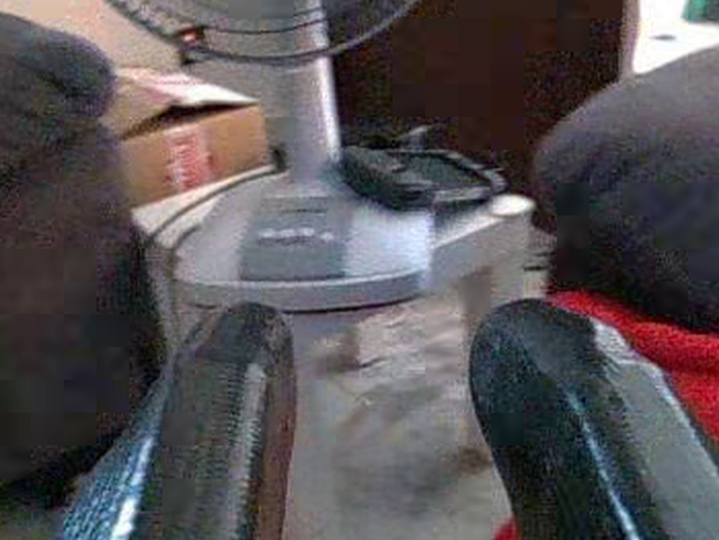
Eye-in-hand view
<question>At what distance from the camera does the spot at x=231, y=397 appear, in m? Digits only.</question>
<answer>0.073</answer>
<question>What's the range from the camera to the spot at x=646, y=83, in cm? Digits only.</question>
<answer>50.9</answer>
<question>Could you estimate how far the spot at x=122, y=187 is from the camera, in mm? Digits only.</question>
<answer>911</answer>
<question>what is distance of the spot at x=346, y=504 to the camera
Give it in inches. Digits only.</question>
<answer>38.6</answer>
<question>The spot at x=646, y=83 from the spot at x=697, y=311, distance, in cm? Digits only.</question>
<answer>14.9</answer>
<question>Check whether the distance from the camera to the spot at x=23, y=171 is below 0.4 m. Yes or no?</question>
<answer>No</answer>
